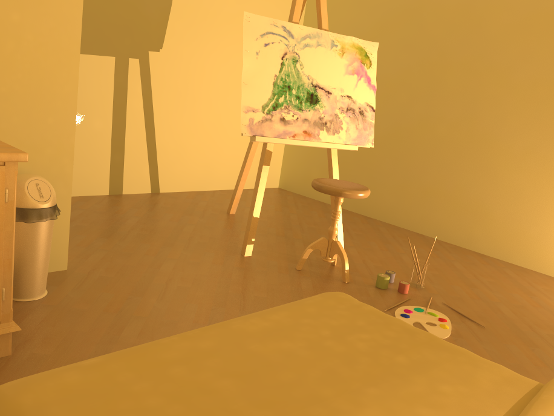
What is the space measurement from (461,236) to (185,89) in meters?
2.63

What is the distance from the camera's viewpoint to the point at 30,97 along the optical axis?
2.38 m

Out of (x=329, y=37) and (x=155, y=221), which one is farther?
(x=155, y=221)

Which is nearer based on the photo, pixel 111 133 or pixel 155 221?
pixel 155 221

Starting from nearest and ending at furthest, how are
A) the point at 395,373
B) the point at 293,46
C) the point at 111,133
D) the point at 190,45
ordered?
the point at 395,373 < the point at 293,46 < the point at 111,133 < the point at 190,45

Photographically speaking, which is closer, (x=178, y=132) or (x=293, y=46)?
(x=293, y=46)

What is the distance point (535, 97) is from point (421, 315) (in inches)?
84.0

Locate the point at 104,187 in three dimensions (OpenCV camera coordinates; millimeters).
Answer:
(-1379, -164, 4313)

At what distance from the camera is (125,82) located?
4.21 meters

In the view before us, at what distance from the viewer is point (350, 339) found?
1421 millimetres

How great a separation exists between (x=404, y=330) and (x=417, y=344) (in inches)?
3.0

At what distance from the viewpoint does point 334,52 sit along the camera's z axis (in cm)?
352

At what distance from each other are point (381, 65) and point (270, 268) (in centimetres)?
253

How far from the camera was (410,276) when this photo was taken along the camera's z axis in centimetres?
324

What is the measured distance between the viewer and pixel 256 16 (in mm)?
3210

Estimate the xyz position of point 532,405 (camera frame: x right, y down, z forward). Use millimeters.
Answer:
(539, 416, 1116)

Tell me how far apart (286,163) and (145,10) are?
2.16 metres

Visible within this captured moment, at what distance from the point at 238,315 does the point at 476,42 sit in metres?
3.06

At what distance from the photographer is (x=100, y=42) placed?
13.1 feet

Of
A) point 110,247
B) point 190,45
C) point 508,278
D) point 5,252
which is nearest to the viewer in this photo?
point 5,252

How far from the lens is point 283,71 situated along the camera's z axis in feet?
10.9

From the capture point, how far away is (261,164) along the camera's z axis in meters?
3.36

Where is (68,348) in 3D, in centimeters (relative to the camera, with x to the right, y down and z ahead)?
(-77, 52, 199)
